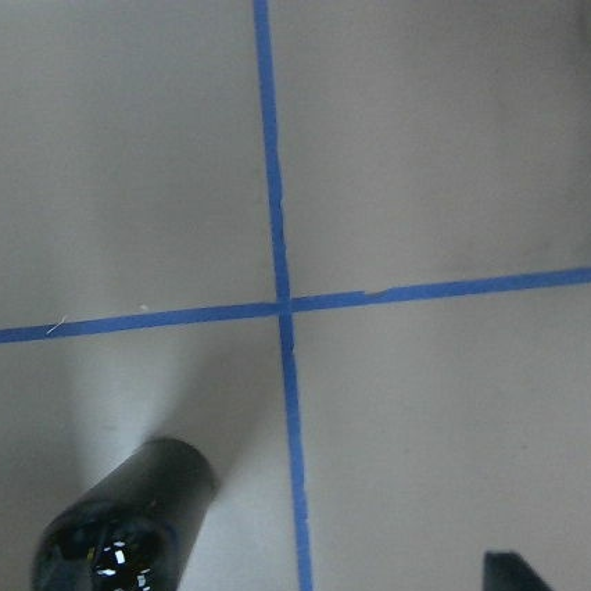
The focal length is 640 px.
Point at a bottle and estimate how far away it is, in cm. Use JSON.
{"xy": [135, 526], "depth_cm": 31.4}
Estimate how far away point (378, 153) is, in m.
0.426
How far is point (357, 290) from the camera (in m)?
0.434
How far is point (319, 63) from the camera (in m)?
0.426
